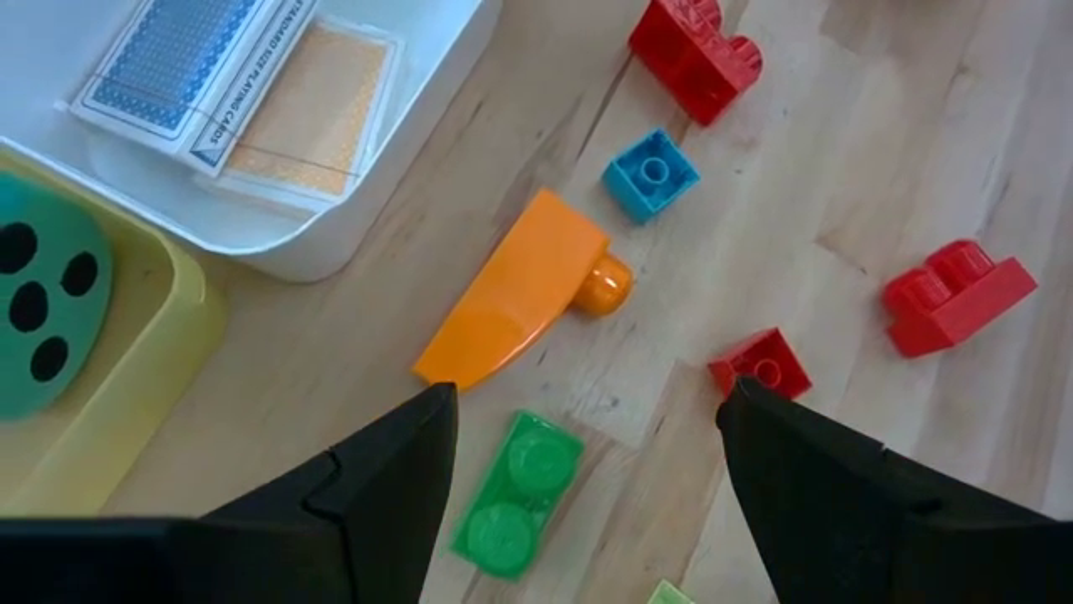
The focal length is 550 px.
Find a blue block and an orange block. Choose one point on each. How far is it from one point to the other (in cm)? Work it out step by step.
Blue block: at (649, 175), depth ≈ 26.2 cm
Orange block: at (549, 270), depth ≈ 22.8 cm
Difference in the image plane ≈ 6.9 cm
Depth difference = 26.2 − 22.8 = 3.4 cm
Distance = √(difference in the image plane² + depth difference²) = √(6.9² + 3.4²) = 7.7 cm
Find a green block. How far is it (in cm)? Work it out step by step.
Location: (539, 458)
Edges: (482, 568), (557, 426)
Span in the image = √((557 − 482)² + (568 − 426)²) = 161 px
True span ≈ 6.0 cm
Depth = focal length × true span / span in the image = 550 × 6.0 / 161 = 20.5 cm
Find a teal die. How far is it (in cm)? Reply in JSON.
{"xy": [54, 244], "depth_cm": 18.6}
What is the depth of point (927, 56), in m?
0.32
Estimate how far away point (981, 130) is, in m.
0.32
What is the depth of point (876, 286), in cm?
28.9
